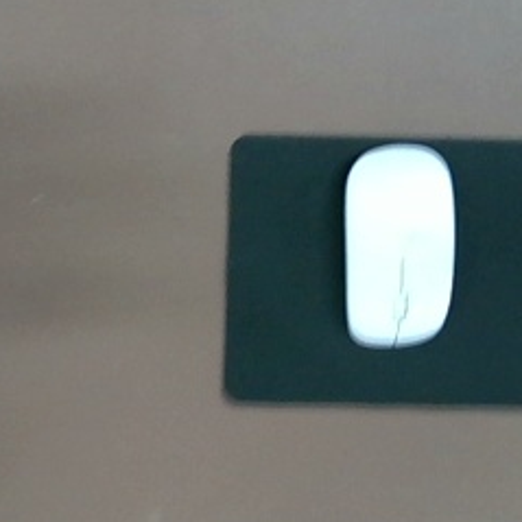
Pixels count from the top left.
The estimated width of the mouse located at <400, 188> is 0.060 m.
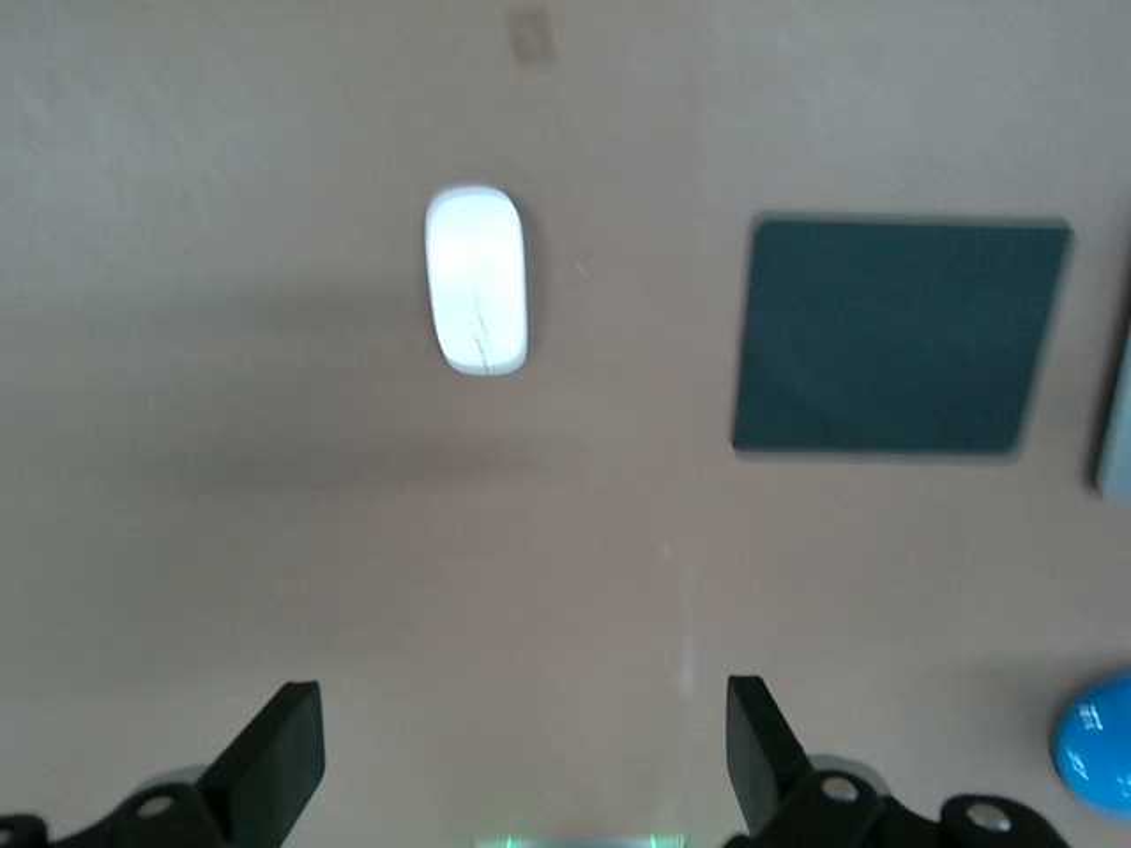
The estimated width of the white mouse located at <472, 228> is 0.061 m.
